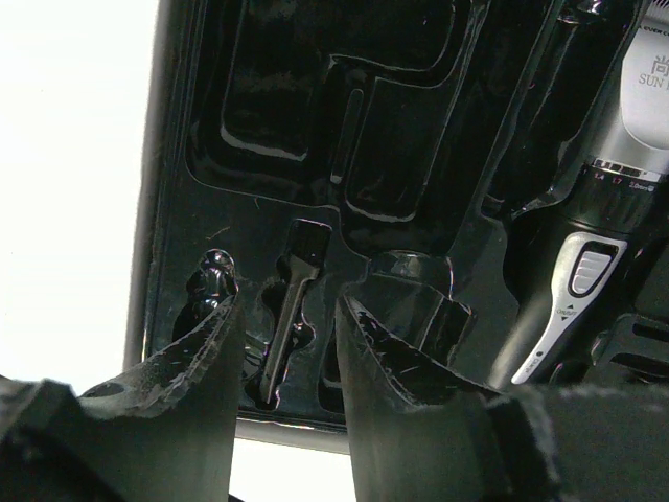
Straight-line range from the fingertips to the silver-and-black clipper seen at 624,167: 12.7 centimetres.
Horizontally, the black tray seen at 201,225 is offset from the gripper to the left.
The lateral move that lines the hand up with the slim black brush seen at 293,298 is 0.1 centimetres right.
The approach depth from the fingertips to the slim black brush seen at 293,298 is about 1.3 centimetres.
